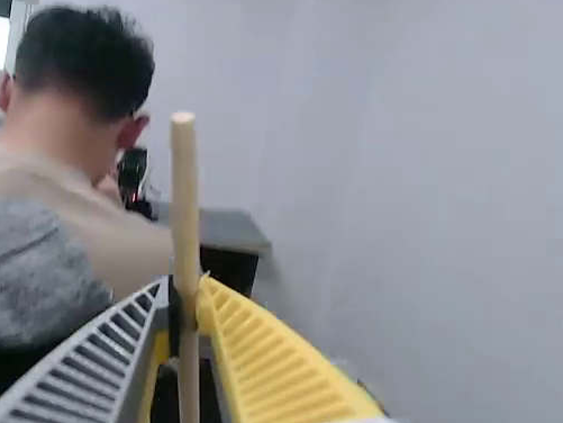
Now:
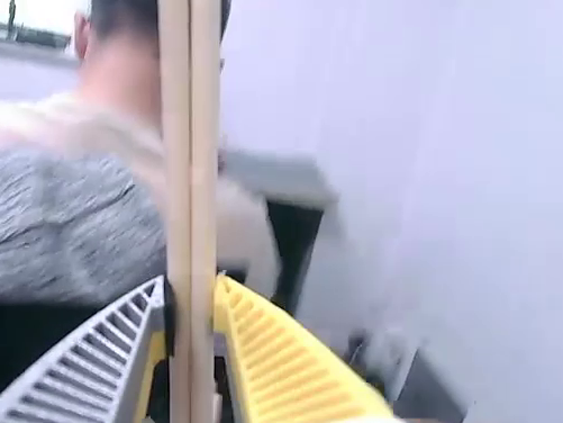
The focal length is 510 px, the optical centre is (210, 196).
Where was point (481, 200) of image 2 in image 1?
[402, 235]
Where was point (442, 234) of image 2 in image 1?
[370, 270]
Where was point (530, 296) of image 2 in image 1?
[455, 322]
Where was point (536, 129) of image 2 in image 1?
[444, 166]
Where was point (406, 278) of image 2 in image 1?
[341, 316]
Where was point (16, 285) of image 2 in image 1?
out of view
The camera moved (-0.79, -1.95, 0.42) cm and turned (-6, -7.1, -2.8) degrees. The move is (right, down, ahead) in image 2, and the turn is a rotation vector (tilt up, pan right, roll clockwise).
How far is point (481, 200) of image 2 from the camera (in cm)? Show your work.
Match in image 1: (402, 235)
Lens distortion: small
Corrected for the turn = (402, 235) rotated by (6, 7.1, 2.8) degrees = (476, 194)
Disparity in y = 194 - 200 = -6 px, too small to triangulate
Depth ~ 131.7 cm
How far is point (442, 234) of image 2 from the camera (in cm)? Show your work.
Match in image 1: (370, 270)
Lens distortion: small
Corrected for the turn = (370, 270) rotated by (6, 7.1, 2.8) degrees = (438, 228)
Disparity in y = 228 - 234 = -6 px, too small to triangulate
Depth ~ 147.2 cm
